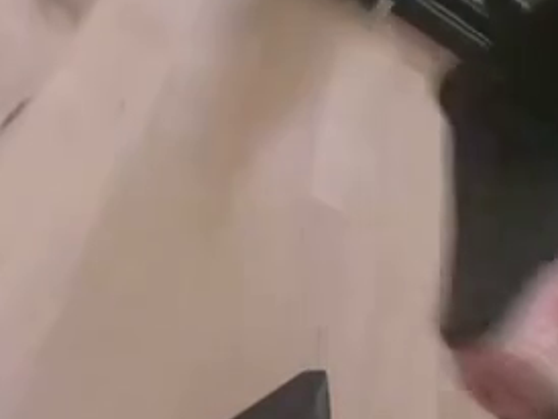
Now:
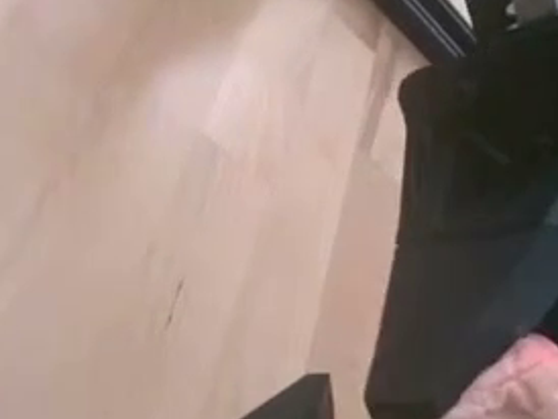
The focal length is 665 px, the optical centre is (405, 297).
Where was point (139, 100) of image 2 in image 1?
[253, 176]
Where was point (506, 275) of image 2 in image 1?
moved
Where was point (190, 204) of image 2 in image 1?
[311, 256]
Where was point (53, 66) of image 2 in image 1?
[183, 164]
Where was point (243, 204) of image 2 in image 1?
[354, 247]
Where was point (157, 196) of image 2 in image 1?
[283, 255]
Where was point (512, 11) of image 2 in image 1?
moved
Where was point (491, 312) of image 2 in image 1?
moved
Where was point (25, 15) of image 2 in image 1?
[154, 127]
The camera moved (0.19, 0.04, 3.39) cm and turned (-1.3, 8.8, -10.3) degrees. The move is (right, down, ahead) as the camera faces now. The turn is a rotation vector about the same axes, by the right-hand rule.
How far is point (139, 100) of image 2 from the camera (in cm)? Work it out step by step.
Same point in image 1: (253, 176)
Lens distortion: small
Without the rotation = (253, 176) rotated by (1.3, -8.8, 10.3) degrees = (168, 118)
Shift in x = 168 − 139 = 29 px
Pixels from centre = 168 − 405 = -237 px
Depth = (focal length × move right − pixels from centre × move ahead) / shift = (665 × 0.19 − (-237) × 3.39) / 29 = (126.35 − (-803.43)) / 29 = 929.78 / 29 = 32.1 cm
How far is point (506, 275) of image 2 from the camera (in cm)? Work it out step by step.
Same point in image 1: it moved, so can't triangulate
Depth by eye ≈ 11.0 cm
